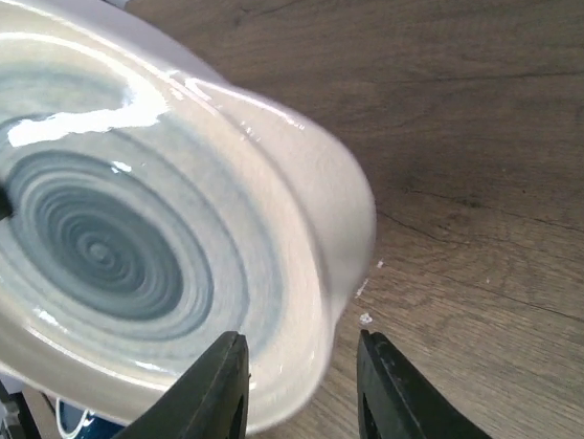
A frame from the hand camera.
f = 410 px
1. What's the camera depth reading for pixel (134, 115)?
12.2 cm.
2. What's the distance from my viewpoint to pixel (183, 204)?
13.9 cm.
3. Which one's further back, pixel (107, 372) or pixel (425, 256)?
Pixel (425, 256).
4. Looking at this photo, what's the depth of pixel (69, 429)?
28.6 cm.
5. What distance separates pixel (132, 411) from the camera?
18.8 cm.
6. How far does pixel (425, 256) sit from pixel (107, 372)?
18.1 cm.
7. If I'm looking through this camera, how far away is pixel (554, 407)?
18.6 cm.
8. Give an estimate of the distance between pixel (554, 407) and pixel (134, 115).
21.5 cm.
